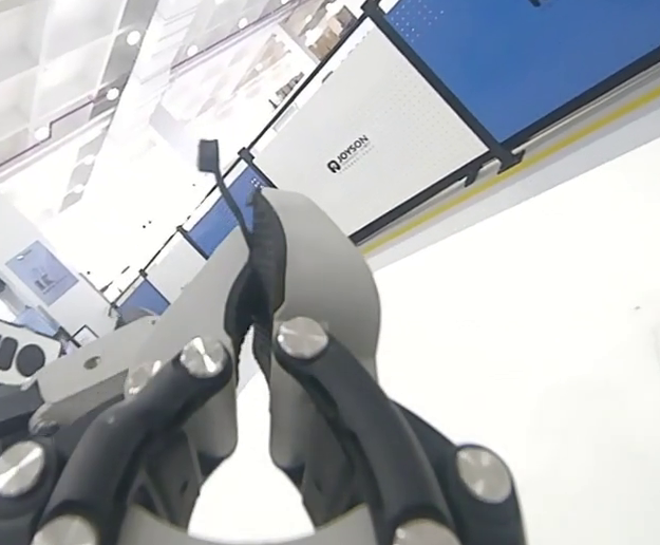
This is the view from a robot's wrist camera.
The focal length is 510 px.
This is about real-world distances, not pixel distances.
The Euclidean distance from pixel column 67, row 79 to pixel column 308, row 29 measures 4.08 m.
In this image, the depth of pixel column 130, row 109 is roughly 6.96 m.
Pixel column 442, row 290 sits 0.52 m from the camera.
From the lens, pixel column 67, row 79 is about 6.49 m away.
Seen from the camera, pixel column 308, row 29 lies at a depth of 7.92 m.
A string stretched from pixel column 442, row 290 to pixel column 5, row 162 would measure 7.73 m.
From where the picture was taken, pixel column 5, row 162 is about 6.28 m away.
